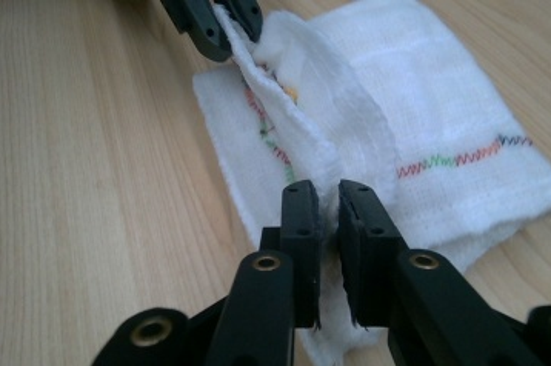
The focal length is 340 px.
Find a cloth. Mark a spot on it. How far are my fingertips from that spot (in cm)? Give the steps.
Where the fingertips would meet: pixel (324, 210), depth: about 11.2 cm
Cloth: pixel (359, 99), depth: about 11.9 cm
Forward = object depth - fingertip depth = 11.9 - 11.2 = 0.7 cm
Right of the fingertips: about 1.3 cm
Down from the fingertips: about -3.9 cm
Distance = sqrt(forward^2 + right^2 + down^2) = sqrt(0.7^2 + 1.3^2 + (-3.9)^2) = 4.2 cm
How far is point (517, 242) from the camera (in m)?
0.145
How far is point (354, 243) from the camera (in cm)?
7.8
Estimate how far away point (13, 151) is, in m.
0.160
